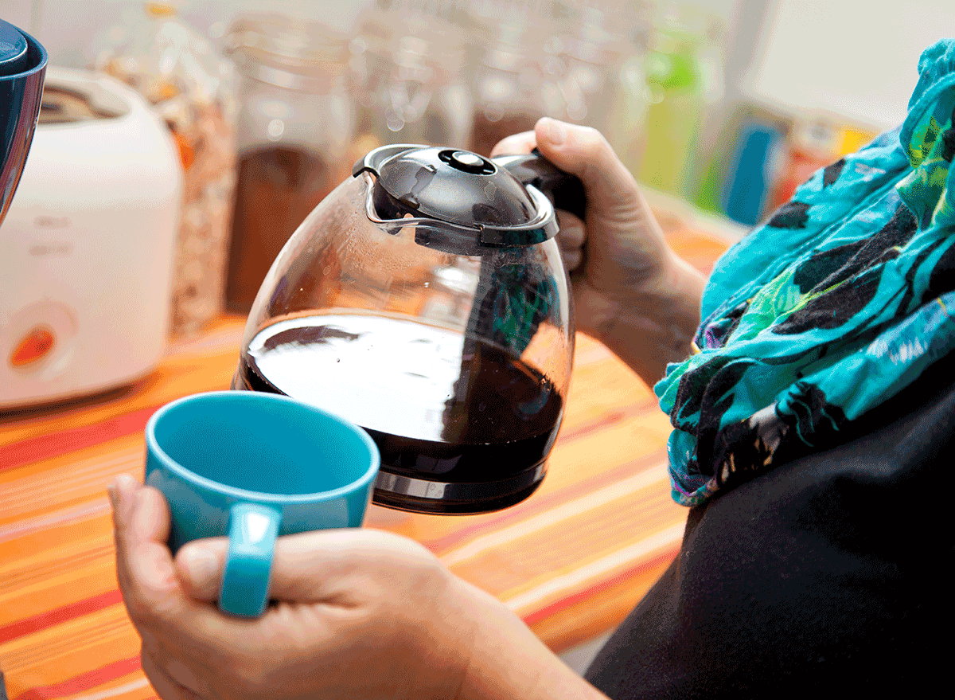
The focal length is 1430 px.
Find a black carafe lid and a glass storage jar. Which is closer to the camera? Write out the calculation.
Black carafe lid: at (458, 196), depth ≈ 61.1 cm
Glass storage jar: at (282, 136), depth ≈ 110.8 cm
Comparison: 61.1 < 110.8
Answer: black carafe lid
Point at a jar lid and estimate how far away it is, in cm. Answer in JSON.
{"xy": [286, 51], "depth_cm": 108.0}
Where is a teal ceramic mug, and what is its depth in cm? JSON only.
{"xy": [255, 479], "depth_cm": 53.7}
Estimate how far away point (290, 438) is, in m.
0.528
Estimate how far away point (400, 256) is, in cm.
67.1
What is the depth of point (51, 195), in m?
0.846
